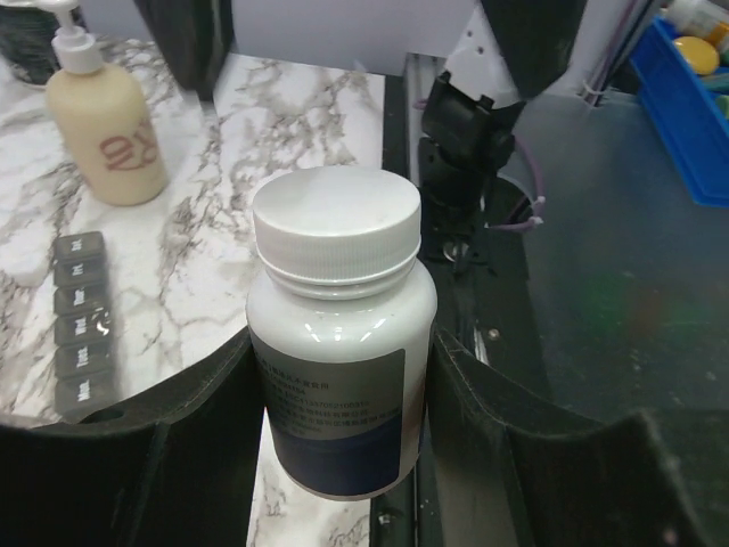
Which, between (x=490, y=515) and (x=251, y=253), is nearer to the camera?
(x=490, y=515)

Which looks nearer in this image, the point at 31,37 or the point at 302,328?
the point at 302,328

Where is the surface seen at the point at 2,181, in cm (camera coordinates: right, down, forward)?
(-37.6, -10.0, 45.5)

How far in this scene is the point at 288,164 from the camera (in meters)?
0.527

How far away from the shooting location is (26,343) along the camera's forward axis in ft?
1.186

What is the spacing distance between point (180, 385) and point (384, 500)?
285 mm

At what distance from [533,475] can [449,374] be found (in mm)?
52

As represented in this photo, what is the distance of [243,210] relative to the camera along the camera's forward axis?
1.562 feet

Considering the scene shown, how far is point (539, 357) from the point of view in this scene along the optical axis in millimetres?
417

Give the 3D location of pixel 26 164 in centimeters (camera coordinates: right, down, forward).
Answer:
(-36.5, -12.2, 47.3)

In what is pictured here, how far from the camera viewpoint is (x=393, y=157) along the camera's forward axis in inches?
22.17

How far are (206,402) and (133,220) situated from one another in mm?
422

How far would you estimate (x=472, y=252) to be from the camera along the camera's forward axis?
47.4cm

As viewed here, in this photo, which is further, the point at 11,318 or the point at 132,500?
the point at 11,318

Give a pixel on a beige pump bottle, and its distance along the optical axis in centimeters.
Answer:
(106, 130), 38.4 centimeters

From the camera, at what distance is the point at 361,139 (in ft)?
1.879

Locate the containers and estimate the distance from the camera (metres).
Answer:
(80, 325), 0.353 metres

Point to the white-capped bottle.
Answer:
[336, 343]

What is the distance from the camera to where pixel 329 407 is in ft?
0.349

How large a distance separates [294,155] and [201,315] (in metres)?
0.237
